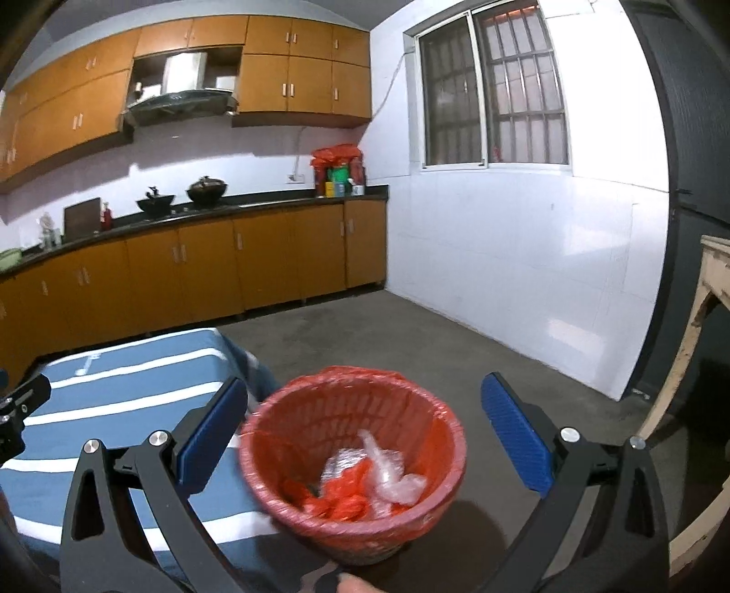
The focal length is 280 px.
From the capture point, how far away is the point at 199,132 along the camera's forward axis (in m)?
1.66

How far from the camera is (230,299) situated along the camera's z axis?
5.619 ft

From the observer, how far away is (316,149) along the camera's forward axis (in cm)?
222.3

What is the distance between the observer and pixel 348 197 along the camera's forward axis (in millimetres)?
1957

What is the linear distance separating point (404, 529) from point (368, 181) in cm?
239.8

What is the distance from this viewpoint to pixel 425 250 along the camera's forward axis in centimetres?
186.7

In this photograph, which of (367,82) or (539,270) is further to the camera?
(367,82)

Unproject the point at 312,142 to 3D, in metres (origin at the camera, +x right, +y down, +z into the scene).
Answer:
(-0.457, -1.354, 2.186)

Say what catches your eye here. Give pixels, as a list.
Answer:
- clear plastic wrap (388, 475)

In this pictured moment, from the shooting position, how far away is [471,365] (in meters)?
1.28

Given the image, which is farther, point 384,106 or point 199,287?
point 384,106

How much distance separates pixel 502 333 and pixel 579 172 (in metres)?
0.95

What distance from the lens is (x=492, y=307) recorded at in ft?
4.83

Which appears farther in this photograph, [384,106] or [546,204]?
[384,106]

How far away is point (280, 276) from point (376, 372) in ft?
5.11

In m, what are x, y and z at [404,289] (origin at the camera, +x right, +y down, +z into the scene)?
(0.309, -0.051, 2.150)

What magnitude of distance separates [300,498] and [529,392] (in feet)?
3.54

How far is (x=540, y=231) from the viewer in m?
1.12
